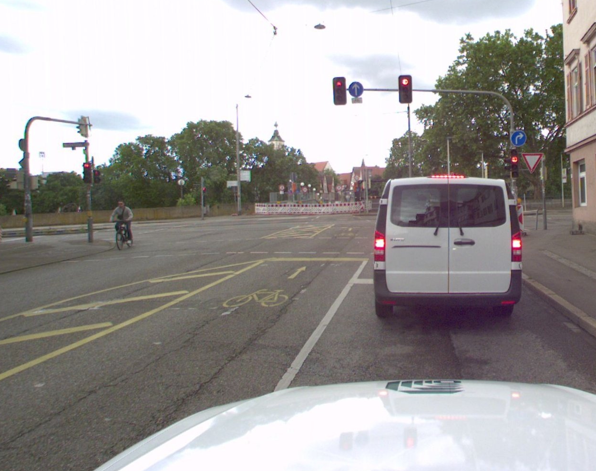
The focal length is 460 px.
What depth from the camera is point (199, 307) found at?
7.54 m

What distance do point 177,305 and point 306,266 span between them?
3.91m

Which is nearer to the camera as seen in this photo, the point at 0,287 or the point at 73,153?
the point at 0,287

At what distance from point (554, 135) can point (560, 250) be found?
35.6 m

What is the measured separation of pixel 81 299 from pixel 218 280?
2214 millimetres

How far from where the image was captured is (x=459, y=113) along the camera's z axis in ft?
128

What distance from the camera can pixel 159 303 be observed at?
799 centimetres

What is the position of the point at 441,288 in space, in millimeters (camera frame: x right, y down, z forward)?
(1741, 639, 5371)

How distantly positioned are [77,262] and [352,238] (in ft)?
27.9

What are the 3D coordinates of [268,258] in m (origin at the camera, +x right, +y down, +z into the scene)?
(-0.61, 0.57, 12.83)

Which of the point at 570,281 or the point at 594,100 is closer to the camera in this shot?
the point at 570,281

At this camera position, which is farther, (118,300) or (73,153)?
(73,153)

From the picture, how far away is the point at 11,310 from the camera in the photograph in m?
8.38

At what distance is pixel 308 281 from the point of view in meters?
9.16

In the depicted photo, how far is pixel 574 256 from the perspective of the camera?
33.7 feet

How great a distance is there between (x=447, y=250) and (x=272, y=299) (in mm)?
3373

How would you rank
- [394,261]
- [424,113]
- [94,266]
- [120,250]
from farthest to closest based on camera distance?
[424,113], [120,250], [94,266], [394,261]

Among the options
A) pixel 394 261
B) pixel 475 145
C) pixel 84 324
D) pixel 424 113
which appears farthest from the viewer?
pixel 424 113

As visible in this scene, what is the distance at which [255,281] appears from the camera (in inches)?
376

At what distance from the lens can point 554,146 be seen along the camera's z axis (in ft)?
142

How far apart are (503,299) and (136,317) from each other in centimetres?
487

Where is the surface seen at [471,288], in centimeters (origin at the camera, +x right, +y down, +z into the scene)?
(209, 64, 528)

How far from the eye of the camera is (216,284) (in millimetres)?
9455
